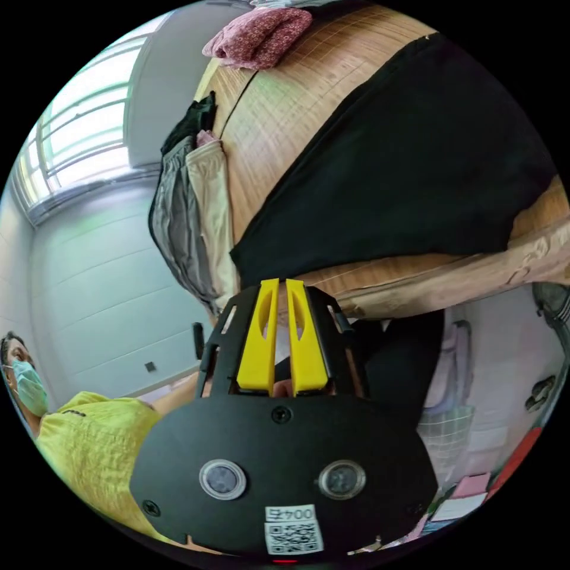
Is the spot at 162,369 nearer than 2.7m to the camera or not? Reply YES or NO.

YES

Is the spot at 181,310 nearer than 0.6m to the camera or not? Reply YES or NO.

NO

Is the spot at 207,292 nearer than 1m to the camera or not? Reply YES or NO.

YES

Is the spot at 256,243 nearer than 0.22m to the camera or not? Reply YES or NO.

NO

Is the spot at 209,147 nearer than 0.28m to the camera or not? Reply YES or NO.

NO

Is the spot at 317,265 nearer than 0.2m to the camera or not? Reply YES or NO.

NO

